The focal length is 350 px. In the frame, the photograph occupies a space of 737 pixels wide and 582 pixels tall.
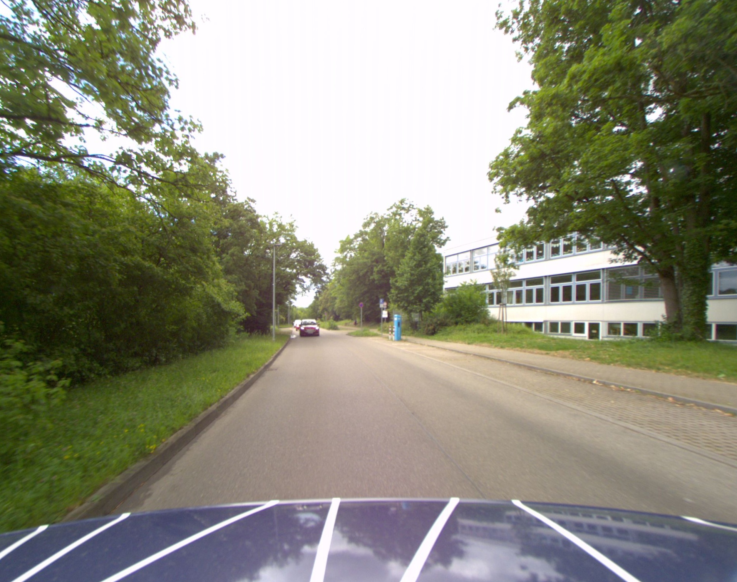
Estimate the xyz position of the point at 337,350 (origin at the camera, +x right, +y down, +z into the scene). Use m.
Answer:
(-1.71, 3.15, 18.33)

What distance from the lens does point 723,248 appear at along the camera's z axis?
1726cm

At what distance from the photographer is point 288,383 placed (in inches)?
354

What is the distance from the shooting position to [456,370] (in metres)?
10.6

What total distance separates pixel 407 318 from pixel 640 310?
51.4ft

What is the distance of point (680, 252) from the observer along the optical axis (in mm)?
15131

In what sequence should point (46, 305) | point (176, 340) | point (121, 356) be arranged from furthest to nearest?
1. point (176, 340)
2. point (121, 356)
3. point (46, 305)

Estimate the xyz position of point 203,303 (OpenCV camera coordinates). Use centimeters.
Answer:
(-646, 47, 1311)

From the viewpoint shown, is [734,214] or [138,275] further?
[734,214]

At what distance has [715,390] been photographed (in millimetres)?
7418

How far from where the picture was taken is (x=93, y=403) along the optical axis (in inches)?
213

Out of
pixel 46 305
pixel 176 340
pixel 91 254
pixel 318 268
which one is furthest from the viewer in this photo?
pixel 318 268

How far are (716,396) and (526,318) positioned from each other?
2746 cm

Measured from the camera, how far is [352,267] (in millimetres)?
60215

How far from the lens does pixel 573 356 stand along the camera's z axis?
12.4 meters

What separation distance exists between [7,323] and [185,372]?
3683 mm

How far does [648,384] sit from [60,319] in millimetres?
11912

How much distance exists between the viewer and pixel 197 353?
41.5ft

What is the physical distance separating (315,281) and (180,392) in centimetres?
2701

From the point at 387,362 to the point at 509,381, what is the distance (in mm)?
4918

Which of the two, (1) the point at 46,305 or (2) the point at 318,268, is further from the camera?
(2) the point at 318,268

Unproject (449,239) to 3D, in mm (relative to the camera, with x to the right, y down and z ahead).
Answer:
(11778, -7516, 54963)

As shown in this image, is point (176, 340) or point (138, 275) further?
point (176, 340)
